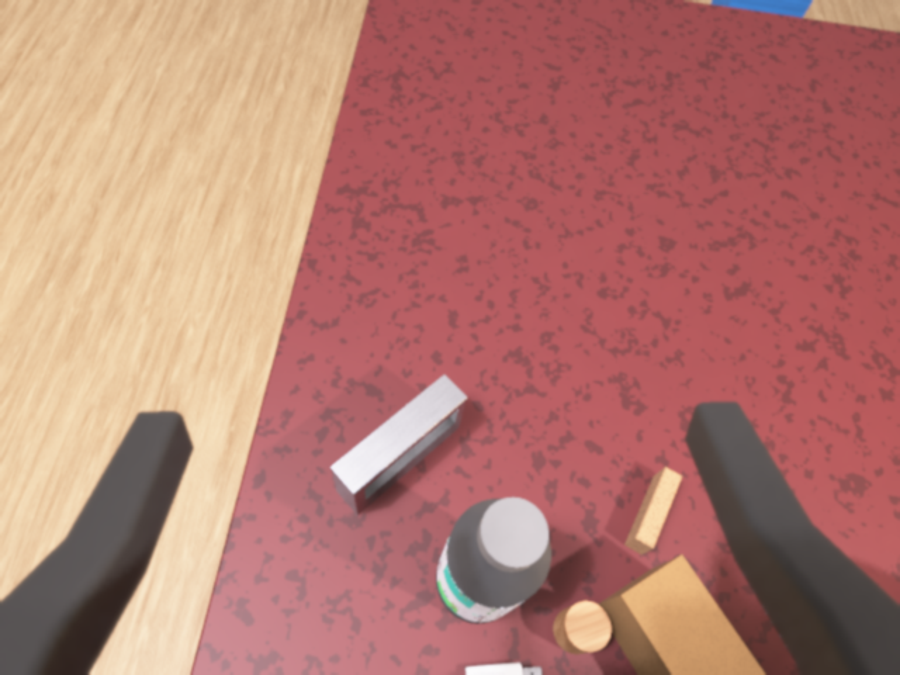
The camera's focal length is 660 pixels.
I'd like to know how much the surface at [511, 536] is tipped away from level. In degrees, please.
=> 0°
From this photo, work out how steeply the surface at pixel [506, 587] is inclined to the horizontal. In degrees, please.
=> 66°
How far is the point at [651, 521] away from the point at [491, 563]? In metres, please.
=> 0.165 m
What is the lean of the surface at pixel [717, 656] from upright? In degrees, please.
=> 90°
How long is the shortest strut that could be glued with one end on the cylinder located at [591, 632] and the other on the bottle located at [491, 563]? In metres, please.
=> 0.028 m
